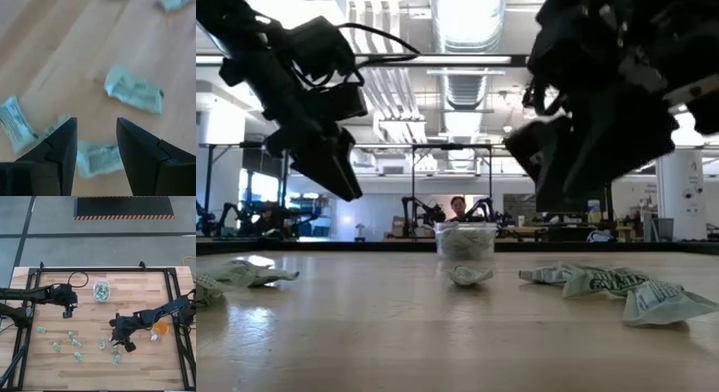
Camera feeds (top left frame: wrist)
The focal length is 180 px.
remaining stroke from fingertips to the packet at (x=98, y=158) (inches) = 0.9
